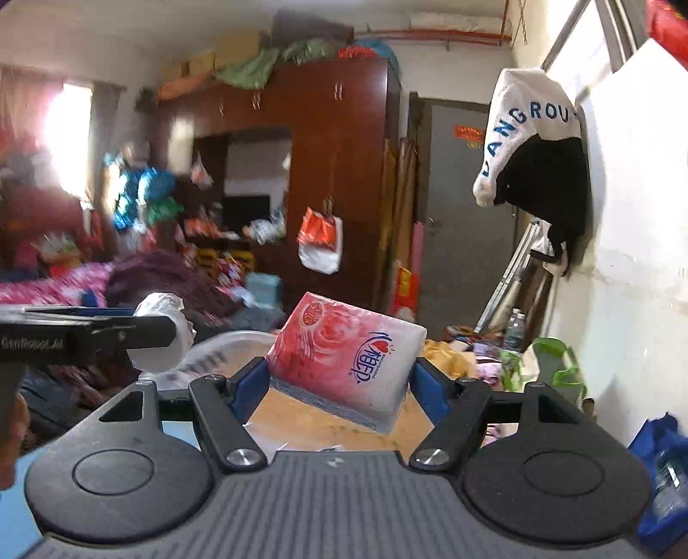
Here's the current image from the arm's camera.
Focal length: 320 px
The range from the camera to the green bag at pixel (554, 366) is 661 mm.
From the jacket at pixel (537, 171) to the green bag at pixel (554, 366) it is 720 mm.
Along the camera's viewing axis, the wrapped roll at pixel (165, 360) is 187 mm out.
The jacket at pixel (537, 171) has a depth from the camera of 966 mm.
